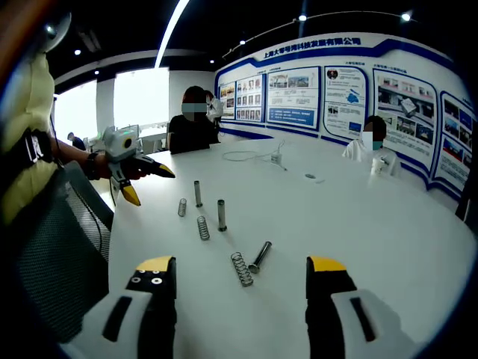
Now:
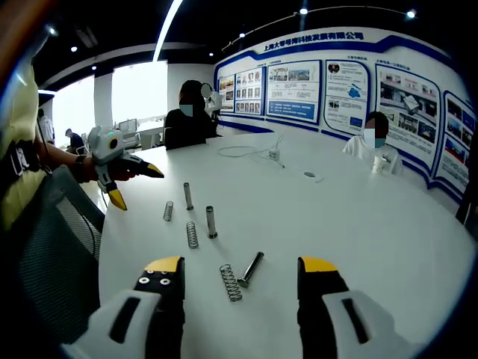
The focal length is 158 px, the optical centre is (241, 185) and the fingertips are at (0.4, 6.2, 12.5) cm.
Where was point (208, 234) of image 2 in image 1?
[218, 227]
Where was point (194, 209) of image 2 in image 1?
[203, 206]
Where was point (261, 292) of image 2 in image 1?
[270, 279]
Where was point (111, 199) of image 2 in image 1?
[124, 195]
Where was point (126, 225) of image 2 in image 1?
[138, 220]
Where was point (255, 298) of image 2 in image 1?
[264, 284]
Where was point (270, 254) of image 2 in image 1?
[277, 245]
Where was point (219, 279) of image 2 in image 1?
[230, 266]
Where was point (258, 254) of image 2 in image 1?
[267, 243]
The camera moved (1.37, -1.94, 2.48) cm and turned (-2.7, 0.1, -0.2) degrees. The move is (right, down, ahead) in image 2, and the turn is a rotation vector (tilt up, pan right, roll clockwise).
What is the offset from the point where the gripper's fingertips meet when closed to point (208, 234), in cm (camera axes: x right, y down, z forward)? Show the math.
In image 1: (218, 227)
Lens distortion: small
Without the rotation = (218, 227) rotated by (2.7, -0.1, 0.2) degrees = (218, 219)
Shift in y = 219 − 234 = -15 px
Pixels from centre = 219 − 185 = 34 px
Depth = (focal length × move down − pixels from centre × move ahead) / shift = (158 × (-1.94) − 34 × 2.48) / (-15) = (-306.52 − 84.32) / (-15) = -390.84 / (-15) = 26.1 cm
Right of the camera ≈ -5.8 cm
Down from the camera ≈ 8.6 cm
From the fingertips = (right, down, depth) − fingertips = (-5.8, 8.6, 26.1) − (0.4, 6.2, 12.5) = (-6.2, 2.4, 13.6) cm
Between the fingers? no
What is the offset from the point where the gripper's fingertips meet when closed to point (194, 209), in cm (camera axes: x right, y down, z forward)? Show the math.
In image 1: (203, 206)
Lens distortion: small
Without the rotation = (203, 206) rotated by (2.7, -0.1, 0.2) degrees = (203, 198)
Shift in y = 198 − 209 = -11 px
Pixels from centre = 198 − 185 = 13 px
Depth = (focal length × move down − pixels from centre × move ahead) / shift = (158 × (-1.94) − 13 × 2.48) / (-11) = (-306.52 − 32.24) / (-11) = -338.76 / (-11) = 30.8 cm
Right of the camera ≈ -9.5 cm
Down from the camera ≈ 5.0 cm
From the fingertips = (right, down, depth) − fingertips = (-9.5, 5.0, 30.8) − (0.4, 6.2, 12.5) = (-9.9, -1.2, 18.3) cm
Between the fingers? no
